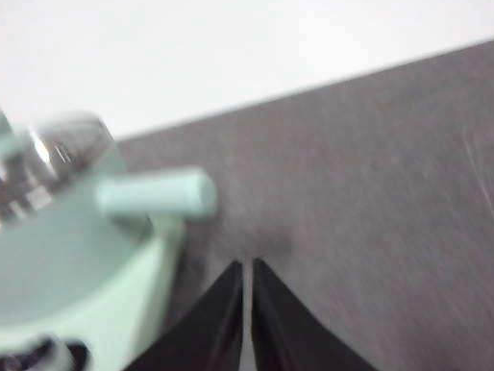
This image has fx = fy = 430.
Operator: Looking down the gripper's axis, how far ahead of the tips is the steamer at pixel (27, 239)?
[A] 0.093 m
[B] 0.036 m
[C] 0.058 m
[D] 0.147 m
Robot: D
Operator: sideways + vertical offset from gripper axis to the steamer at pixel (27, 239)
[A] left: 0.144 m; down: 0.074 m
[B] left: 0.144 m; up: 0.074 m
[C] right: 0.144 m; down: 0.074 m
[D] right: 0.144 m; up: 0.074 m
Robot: A
